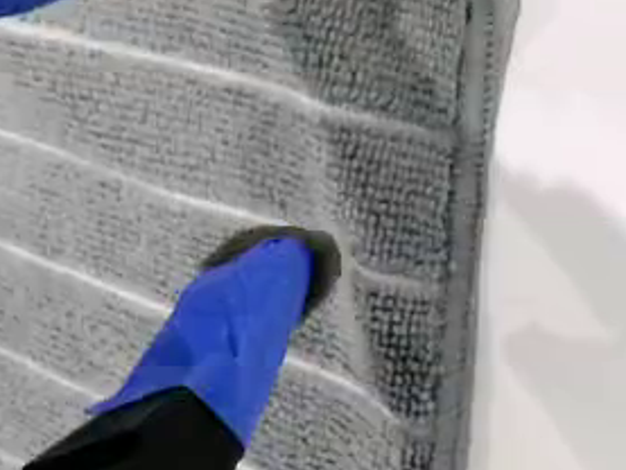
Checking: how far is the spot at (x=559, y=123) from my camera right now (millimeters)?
154

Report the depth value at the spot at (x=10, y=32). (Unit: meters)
0.21

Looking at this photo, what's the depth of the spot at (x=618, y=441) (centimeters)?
16

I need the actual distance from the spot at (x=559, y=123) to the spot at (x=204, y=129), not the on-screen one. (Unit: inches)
3

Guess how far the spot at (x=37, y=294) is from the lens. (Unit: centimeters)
22

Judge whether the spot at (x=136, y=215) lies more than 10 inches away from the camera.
no

